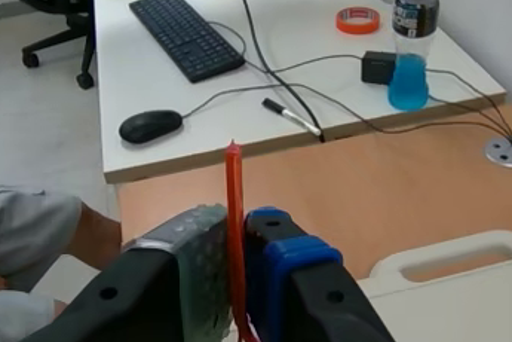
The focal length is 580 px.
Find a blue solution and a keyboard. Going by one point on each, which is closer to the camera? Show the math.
Blue solution: pixel (410, 81), depth ~ 96.4 cm
Keyboard: pixel (192, 43), depth ~ 115.6 cm
Depths: 96.4 < 115.6
Answer: blue solution
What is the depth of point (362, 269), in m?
0.742
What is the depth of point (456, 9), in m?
1.143
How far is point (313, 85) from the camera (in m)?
1.048
